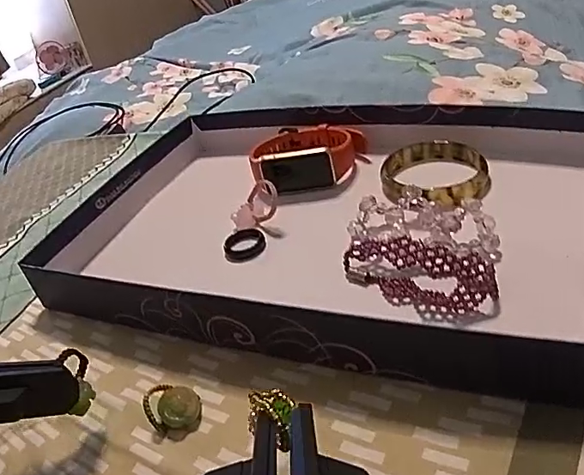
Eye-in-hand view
Prompt: Distance, pixel (471, 164) to pixel (361, 269) (millimeters)?
Response: They're about 112 mm apart.

Prompt: Which is the more distant of pixel (563, 434) and pixel (361, 269)?
Response: It would be pixel (361, 269).

Prompt: Which of pixel (471, 164) and pixel (170, 84) is the camera farther from?
Response: Looks like pixel (170, 84).

Prompt: Depth estimate for pixel (85, 185), please. Give it in millimeters.
Response: The camera is 423 mm from pixel (85, 185).

Prompt: Measure the straight-line distance from pixel (170, 84) to pixel (85, 185). Give it in millimeters.
Response: Close to 648 mm.

